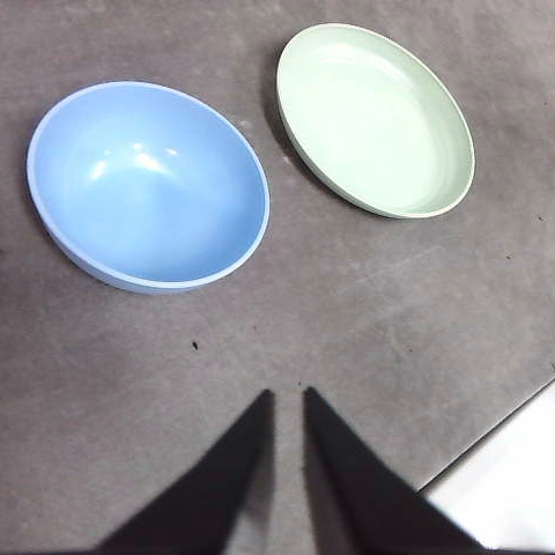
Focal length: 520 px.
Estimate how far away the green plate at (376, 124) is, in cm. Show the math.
Real span ≈ 19.7 cm
Edge pixels: (291, 40), (454, 203)
Apparent span = √((454 - 291)² + (203 - 40)²) = 231 px
Distance = focal length · real span / apparent span = 520 · 19.7 / 231 = 44.3 cm
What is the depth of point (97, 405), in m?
0.29
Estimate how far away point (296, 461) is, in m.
0.33
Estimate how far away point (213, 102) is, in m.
0.41
